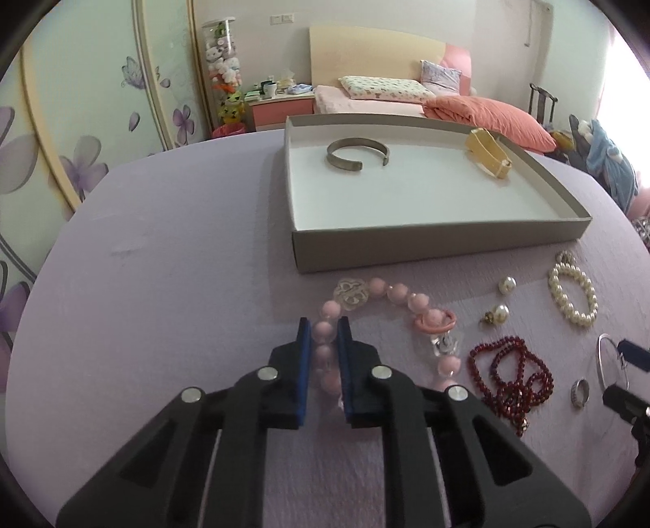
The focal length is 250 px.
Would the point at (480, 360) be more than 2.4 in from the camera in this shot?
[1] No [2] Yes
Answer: 2
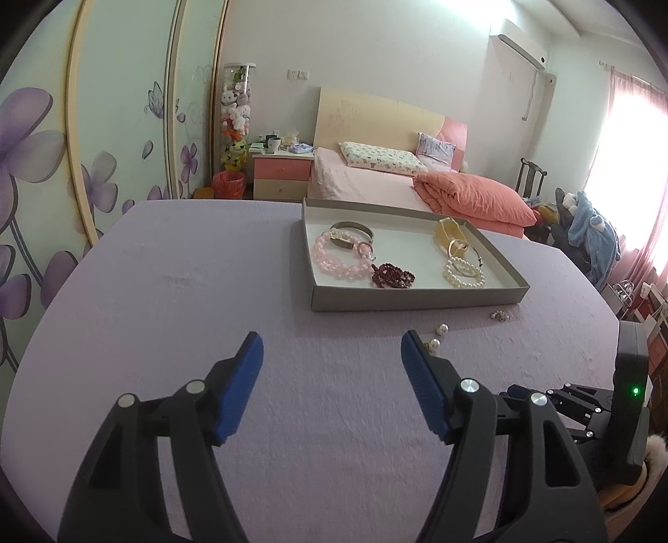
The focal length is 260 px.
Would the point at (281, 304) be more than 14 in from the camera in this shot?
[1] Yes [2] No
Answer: 2
